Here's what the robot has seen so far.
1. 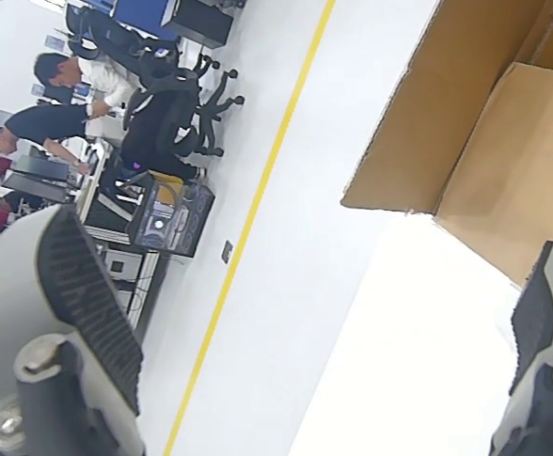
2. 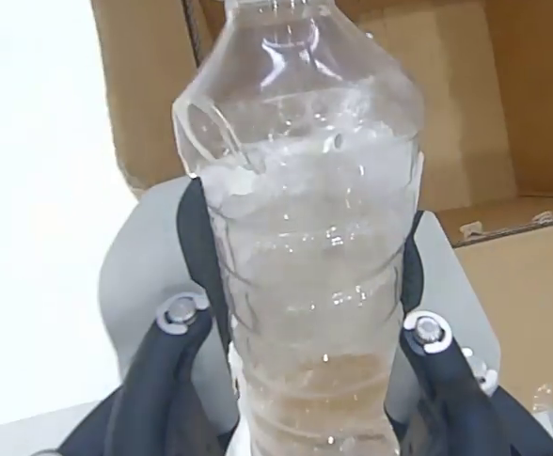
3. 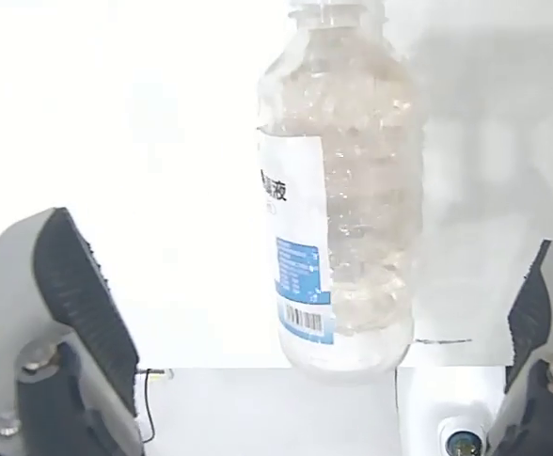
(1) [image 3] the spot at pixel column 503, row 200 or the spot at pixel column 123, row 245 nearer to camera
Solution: Looks like the spot at pixel column 503, row 200.
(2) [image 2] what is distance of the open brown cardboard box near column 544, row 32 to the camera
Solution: Approximately 0.4 meters.
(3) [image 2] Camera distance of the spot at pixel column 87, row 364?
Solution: About 0.5 meters from the camera.
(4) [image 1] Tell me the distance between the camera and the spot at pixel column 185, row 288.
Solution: The depth is 3.1 meters.
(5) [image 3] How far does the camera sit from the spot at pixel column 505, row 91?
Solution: 0.2 meters or so.
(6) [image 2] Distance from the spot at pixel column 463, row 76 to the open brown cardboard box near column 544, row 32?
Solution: The distance is about 0.1 meters.
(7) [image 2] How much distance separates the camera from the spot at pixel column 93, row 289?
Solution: That's 0.5 meters.
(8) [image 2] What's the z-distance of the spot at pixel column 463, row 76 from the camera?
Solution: Looks like 0.5 meters.
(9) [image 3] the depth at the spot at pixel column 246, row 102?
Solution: It's roughly 0.2 meters from the lens.
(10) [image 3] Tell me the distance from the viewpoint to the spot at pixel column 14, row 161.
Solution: Maybe 0.3 meters.
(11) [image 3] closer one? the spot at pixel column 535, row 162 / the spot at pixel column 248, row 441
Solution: Pretty sure it's the spot at pixel column 535, row 162.
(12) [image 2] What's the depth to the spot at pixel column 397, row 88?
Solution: That's 0.1 meters.
